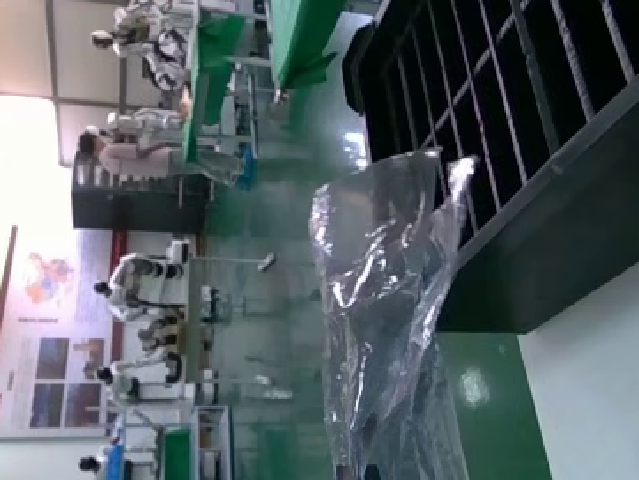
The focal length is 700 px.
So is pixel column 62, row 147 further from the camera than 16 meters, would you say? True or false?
false
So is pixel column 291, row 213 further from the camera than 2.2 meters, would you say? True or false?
true
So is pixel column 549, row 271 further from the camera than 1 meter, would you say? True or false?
false
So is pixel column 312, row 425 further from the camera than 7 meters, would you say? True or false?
false
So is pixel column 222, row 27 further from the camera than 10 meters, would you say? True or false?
false
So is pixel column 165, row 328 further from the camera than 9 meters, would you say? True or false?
false
